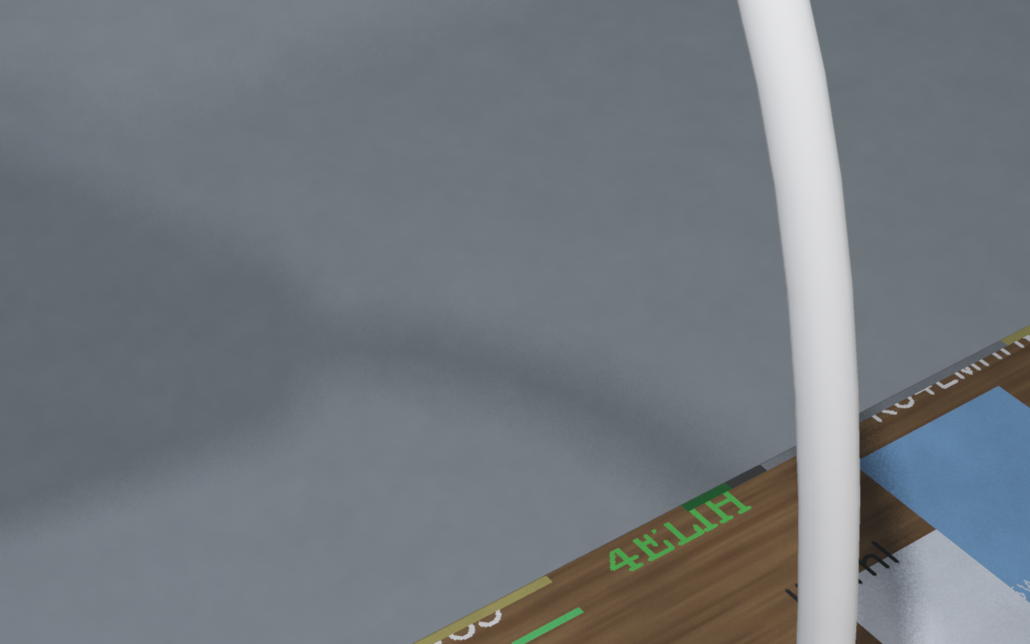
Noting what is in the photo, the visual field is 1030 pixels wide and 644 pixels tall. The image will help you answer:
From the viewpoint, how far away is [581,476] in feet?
5.157

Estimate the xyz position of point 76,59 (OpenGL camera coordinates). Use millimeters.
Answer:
(-432, 259, -2045)

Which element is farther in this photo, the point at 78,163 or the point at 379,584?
the point at 78,163

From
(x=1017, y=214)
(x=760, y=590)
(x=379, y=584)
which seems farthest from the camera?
(x=1017, y=214)

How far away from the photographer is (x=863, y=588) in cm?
63.1

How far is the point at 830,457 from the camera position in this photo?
409mm

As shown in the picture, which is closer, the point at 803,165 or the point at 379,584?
the point at 803,165

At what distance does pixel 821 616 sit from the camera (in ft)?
1.423

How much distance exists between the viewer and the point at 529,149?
192.7 cm

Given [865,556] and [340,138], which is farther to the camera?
[340,138]

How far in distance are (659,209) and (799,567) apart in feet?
4.686

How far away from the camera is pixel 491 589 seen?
1.477 metres

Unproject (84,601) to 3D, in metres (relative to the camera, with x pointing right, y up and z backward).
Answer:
(-0.304, -0.197, -1.464)

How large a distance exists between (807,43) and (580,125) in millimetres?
1602

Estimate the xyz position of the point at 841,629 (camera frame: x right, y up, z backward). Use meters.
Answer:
(0.068, -0.064, -0.436)

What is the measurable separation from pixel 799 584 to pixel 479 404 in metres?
1.205

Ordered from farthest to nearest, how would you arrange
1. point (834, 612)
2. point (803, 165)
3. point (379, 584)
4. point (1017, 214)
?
point (1017, 214) > point (379, 584) > point (834, 612) > point (803, 165)

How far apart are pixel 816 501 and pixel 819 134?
0.273 ft

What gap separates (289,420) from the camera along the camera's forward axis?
63.77 inches

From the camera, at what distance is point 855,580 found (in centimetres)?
43.2

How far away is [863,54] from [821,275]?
1.728 m

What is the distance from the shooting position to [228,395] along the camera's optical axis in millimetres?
1643
